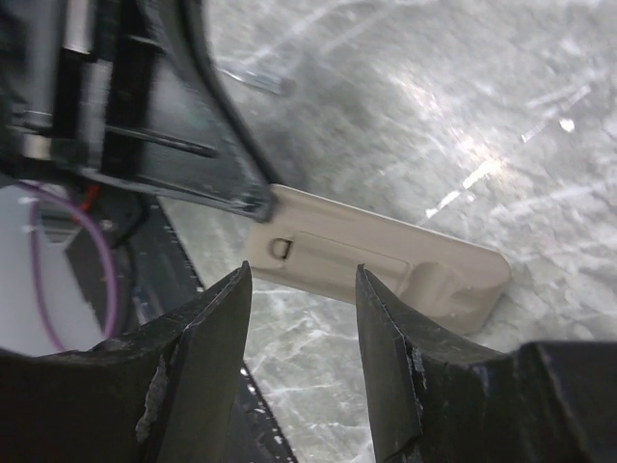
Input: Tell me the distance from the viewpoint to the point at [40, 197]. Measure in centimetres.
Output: 40.1 cm
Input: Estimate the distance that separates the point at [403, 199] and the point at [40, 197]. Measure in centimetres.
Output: 38.6 cm
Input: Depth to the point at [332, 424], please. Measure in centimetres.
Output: 24.5 cm
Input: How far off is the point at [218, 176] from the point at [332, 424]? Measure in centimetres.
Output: 17.7 cm
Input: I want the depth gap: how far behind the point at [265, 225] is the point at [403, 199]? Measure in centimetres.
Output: 6.1 cm
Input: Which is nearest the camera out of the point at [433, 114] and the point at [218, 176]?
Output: the point at [218, 176]
